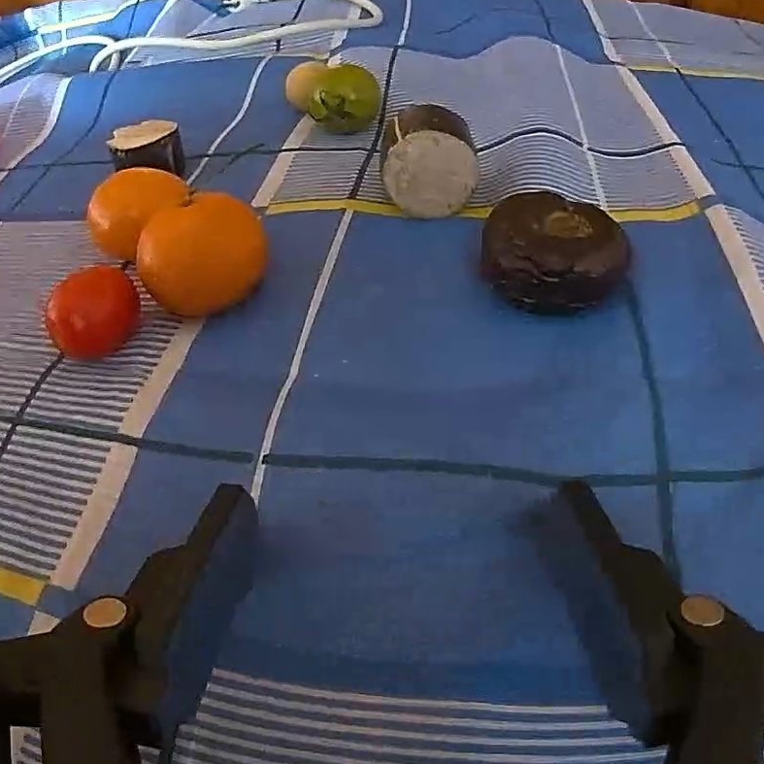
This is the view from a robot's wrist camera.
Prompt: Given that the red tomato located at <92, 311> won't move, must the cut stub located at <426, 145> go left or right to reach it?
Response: left

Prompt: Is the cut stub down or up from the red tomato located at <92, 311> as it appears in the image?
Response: up

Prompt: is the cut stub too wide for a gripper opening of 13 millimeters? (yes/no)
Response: yes

